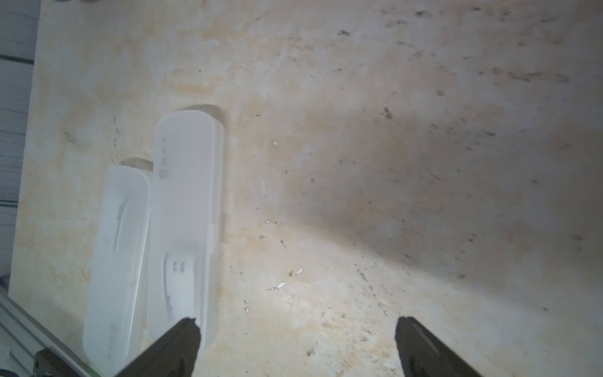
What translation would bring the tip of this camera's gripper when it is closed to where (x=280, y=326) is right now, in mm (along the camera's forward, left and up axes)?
(85, 16, -52)

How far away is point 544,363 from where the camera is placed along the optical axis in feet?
0.404

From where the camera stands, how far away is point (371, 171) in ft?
0.509

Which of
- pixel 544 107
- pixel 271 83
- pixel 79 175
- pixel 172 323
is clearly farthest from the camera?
pixel 79 175

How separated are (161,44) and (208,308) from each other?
0.259m

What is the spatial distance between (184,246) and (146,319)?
11.8cm

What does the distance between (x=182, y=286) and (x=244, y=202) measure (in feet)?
0.315

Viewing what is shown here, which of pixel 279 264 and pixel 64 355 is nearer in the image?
pixel 279 264

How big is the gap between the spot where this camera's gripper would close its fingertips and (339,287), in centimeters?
7.7

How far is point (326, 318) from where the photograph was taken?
16.7cm

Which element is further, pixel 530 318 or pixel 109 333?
pixel 109 333

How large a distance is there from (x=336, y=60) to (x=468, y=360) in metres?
0.214

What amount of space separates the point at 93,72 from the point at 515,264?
1.499 ft

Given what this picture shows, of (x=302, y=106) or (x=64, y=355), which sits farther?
(x=64, y=355)

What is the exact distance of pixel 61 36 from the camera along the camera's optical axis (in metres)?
0.292

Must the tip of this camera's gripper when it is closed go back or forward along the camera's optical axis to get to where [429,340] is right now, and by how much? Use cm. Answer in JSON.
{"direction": "back", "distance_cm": 2.1}

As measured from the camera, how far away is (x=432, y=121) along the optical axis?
0.142 metres

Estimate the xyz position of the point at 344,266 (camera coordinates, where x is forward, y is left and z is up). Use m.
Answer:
(0.162, -0.035, -0.050)

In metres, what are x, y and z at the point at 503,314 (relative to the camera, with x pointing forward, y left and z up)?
(0.130, -0.127, -0.067)

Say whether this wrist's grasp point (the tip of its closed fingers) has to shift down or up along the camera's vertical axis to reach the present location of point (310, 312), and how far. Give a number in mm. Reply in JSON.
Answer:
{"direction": "down", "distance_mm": 36}

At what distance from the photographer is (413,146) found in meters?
0.146

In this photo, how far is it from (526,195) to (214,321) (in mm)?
253

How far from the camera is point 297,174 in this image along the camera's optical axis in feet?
0.573

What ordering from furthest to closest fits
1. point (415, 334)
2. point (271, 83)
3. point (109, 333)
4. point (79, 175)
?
point (79, 175) > point (109, 333) > point (271, 83) > point (415, 334)

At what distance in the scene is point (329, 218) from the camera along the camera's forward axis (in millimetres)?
166

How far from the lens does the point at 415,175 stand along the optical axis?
0.478 ft

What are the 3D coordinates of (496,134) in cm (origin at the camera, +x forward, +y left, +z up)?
(13.1, -12.3, 3.6)
